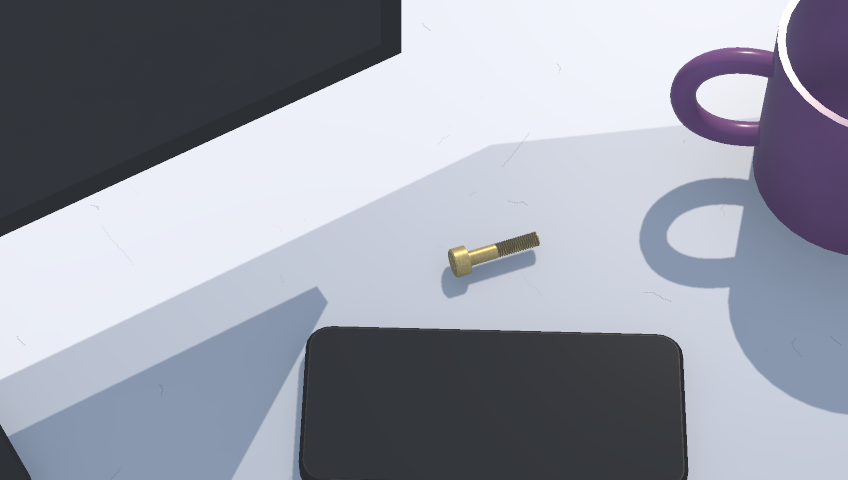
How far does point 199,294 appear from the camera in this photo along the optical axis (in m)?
0.915

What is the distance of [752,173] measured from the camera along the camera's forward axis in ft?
3.119

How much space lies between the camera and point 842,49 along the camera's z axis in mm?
952

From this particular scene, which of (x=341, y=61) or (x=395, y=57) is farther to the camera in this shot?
(x=395, y=57)

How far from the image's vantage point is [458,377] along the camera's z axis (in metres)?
0.885

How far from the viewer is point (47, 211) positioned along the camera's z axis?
2.774 feet

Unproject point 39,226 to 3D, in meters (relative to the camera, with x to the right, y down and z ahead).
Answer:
(-0.150, -0.005, 0.933)

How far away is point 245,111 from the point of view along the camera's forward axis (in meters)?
0.865

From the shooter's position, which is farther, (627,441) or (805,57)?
(805,57)

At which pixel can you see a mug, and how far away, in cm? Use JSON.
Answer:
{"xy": [789, 118], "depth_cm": 89.3}

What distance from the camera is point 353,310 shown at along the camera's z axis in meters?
0.912

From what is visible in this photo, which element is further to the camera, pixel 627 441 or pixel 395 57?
pixel 395 57

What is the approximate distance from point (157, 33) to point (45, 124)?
0.049m

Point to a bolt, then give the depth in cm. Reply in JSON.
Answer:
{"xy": [488, 253], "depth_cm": 91.8}

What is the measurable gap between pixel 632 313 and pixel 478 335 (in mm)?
62

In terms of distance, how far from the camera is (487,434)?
0.872 m

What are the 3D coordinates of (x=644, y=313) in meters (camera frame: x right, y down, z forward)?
(0.084, 0.028, 0.912)

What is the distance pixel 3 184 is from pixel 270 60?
10.5 cm

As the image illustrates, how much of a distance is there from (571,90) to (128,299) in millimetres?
201
